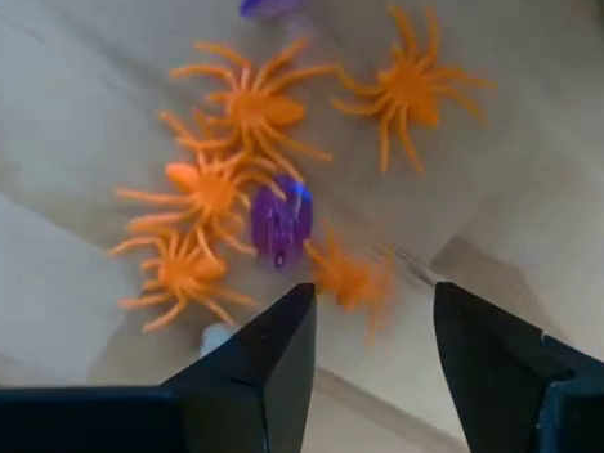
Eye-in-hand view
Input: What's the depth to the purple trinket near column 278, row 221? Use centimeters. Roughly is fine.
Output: 10
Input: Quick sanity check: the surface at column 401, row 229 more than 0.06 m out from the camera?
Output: Yes.
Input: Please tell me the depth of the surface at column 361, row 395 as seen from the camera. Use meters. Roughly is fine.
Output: 0.13
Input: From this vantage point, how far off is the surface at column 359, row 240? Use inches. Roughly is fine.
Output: 4
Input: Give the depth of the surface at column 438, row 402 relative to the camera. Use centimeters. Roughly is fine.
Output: 13
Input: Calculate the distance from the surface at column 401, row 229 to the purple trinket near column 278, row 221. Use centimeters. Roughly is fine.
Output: 3
